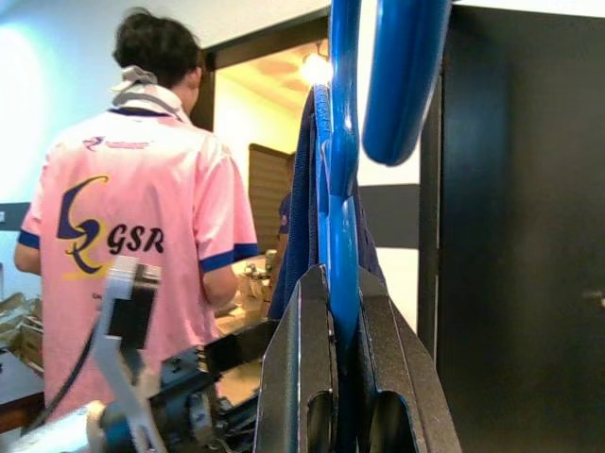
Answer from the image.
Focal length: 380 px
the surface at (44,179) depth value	865 millimeters
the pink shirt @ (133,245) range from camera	807 millimeters
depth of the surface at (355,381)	71 millimeters
